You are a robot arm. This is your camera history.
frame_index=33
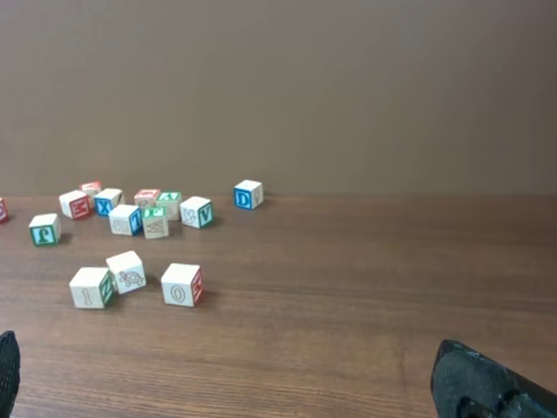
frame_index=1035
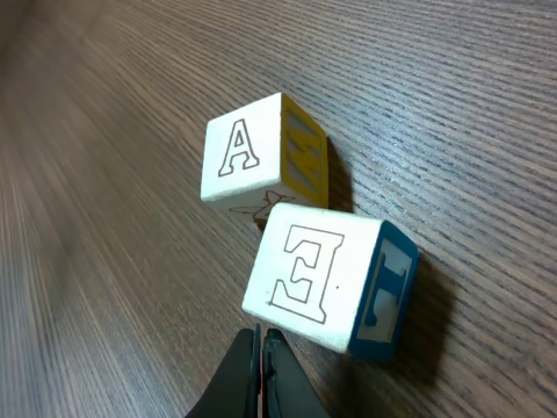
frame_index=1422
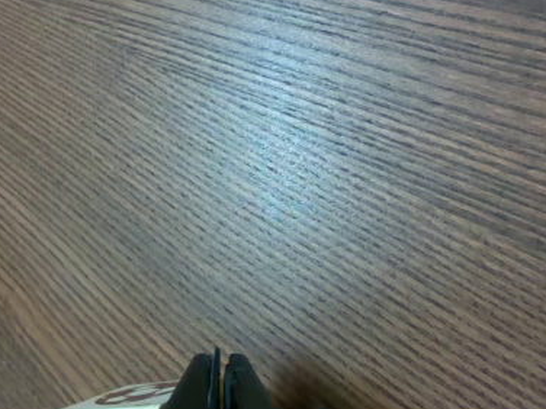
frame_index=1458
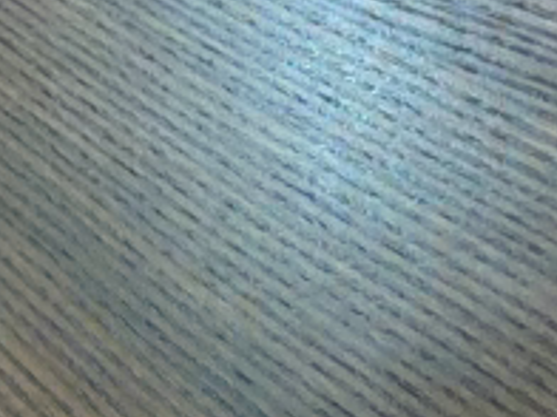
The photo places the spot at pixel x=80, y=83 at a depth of 0.135 meters.
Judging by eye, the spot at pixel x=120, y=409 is 0.127 meters from the camera.
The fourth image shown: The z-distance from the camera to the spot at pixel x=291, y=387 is 0.116 meters.
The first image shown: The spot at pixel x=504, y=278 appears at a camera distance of 0.444 meters.
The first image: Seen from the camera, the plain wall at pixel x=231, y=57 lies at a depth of 0.557 meters.
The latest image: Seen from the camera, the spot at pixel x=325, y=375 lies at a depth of 0.115 meters.
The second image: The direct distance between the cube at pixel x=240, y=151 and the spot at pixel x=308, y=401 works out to 0.073 meters.
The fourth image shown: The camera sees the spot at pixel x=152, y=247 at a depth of 0.127 meters.
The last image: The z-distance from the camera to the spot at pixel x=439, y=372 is 0.109 meters.
